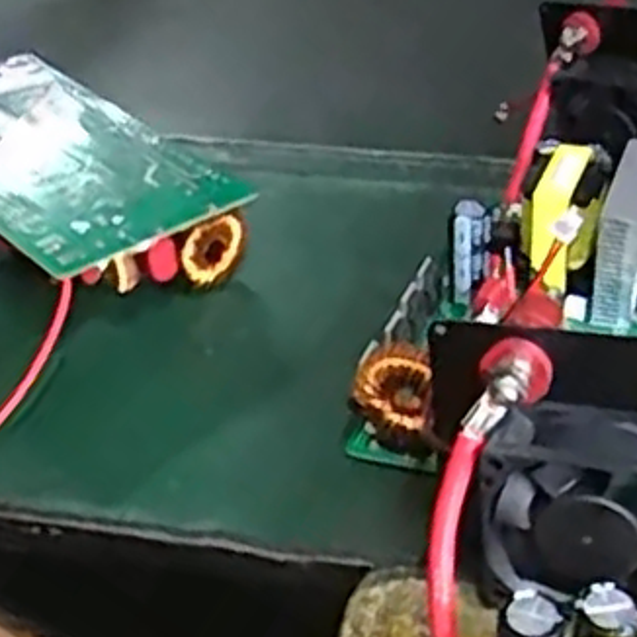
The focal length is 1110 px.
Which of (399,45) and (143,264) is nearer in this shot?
(143,264)

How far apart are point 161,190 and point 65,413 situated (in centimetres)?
10.6

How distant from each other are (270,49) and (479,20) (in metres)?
0.32

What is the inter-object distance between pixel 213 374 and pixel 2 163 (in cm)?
14.2

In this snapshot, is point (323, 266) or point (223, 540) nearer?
point (223, 540)

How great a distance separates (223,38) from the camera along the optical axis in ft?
5.01

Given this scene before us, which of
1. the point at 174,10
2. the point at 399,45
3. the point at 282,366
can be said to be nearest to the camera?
the point at 282,366

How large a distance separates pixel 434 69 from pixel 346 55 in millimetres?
126

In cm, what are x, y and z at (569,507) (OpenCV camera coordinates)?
(6.9, 5.2, 30.1)

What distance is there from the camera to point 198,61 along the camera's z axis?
156.6 cm

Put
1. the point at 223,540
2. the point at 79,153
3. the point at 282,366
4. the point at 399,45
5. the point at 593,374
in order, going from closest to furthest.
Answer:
the point at 593,374 < the point at 223,540 < the point at 282,366 < the point at 79,153 < the point at 399,45

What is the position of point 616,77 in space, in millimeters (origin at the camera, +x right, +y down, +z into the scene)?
(135, -110, 494)

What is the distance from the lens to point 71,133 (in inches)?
20.73

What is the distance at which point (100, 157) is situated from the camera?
19.90 inches

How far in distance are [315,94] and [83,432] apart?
1.11 metres

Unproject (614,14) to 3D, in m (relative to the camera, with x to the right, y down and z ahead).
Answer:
(0.135, -0.139, 0.498)

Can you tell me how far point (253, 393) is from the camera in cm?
45.2

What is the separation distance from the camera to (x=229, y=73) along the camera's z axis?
1548mm

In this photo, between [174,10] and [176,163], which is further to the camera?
[174,10]

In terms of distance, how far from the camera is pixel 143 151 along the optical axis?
50.7 cm

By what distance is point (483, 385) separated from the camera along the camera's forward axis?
0.997 ft

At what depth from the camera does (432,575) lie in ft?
1.01

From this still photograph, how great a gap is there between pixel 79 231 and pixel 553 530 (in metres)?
0.24
